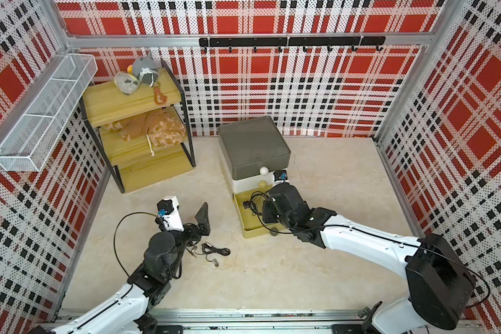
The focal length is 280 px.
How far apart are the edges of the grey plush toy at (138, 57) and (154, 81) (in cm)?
9.0
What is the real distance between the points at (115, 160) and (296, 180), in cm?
66.6
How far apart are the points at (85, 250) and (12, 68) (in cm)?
57.0
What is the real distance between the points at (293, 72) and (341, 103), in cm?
27.1
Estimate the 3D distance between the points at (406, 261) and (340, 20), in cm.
75.1
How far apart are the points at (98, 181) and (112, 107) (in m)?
0.43
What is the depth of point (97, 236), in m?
0.95
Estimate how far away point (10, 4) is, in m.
0.71
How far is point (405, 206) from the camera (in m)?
1.07
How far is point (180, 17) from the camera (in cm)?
87.5
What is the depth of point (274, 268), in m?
0.89
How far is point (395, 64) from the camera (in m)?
1.00
